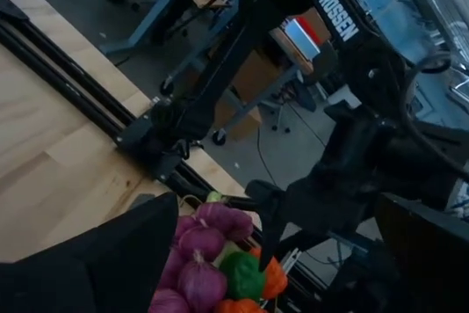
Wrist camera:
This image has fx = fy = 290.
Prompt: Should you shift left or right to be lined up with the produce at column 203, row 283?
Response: left

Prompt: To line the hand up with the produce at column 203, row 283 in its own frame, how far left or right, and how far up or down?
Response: left by 0.058 m, then down by 0.145 m

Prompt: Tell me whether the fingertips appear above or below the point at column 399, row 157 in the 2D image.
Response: below

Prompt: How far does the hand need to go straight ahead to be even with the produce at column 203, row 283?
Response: 0.111 m

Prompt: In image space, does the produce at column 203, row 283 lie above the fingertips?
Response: no

